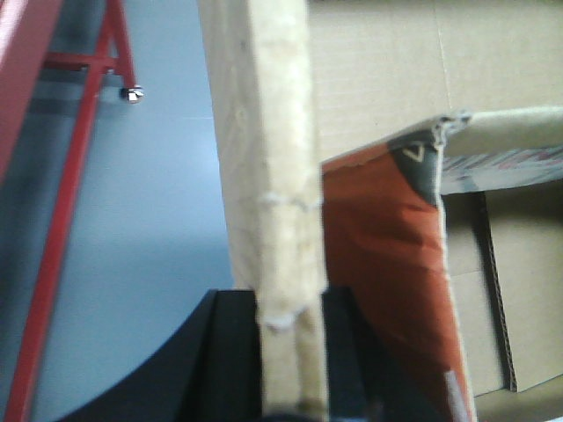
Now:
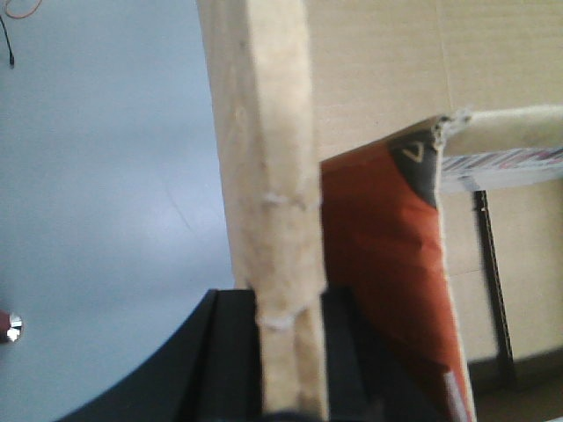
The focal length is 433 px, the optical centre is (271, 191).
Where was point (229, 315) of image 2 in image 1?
on the gripper
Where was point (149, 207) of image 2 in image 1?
[148, 208]
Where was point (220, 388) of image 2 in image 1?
on the gripper
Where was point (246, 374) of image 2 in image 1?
on the gripper
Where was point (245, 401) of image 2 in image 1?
on the gripper
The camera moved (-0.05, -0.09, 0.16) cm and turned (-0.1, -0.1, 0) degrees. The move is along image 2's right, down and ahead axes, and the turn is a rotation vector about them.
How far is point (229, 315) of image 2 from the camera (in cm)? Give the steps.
Same point in image 1: it moves with the camera, so can't triangulate
Depth by eye ≈ 10.0 cm
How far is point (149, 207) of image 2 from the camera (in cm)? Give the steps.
Same point in image 1: (148, 208)
Lens distortion: small
Without the rotation = (148, 208) rotated by (0.1, 0.1, 0) degrees = (149, 207)
Parallax in x = 149 − 149 = 0 px, too small to triangulate
Depth by eye ≈ 106.1 cm
